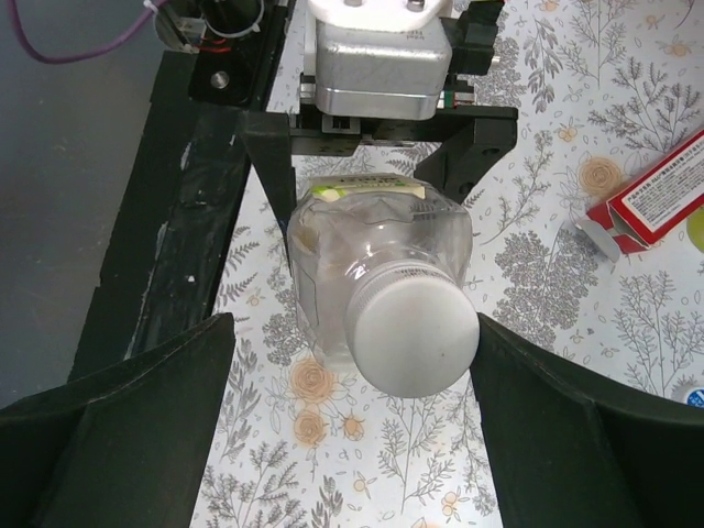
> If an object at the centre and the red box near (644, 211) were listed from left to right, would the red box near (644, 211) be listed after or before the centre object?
after
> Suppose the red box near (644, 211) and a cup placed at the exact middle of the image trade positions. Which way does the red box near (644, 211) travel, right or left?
left
